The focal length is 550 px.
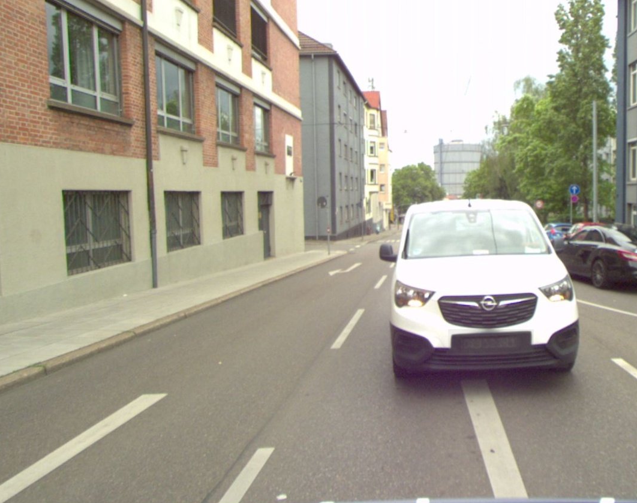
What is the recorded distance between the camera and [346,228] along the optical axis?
147ft

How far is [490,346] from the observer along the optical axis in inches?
182

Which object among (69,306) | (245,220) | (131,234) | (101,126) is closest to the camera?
(69,306)

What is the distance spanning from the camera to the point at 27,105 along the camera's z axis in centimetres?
999

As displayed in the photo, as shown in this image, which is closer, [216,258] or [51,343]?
[51,343]

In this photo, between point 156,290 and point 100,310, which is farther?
point 156,290

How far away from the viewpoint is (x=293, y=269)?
20.1 meters

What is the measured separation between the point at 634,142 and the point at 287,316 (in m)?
22.6

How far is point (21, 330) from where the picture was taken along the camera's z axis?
385 inches

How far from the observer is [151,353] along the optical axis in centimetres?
832

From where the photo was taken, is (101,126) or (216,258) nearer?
(101,126)

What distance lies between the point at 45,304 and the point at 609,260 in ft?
34.5

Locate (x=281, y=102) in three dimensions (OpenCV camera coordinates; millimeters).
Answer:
(-1433, -6733, 25186)

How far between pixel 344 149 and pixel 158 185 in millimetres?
31152

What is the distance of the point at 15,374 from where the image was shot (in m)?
7.12

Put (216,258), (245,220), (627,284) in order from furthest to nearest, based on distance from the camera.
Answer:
(245,220) → (216,258) → (627,284)

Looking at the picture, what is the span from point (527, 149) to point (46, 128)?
1634 inches

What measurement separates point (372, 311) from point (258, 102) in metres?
14.2

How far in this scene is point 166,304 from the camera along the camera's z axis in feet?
40.0

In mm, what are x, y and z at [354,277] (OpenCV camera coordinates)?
(1247, 789, 16892)

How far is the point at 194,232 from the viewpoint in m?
16.7

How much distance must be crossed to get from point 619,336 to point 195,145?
12626 millimetres

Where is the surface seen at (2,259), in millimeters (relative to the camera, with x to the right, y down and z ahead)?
(-4640, 96, 9470)
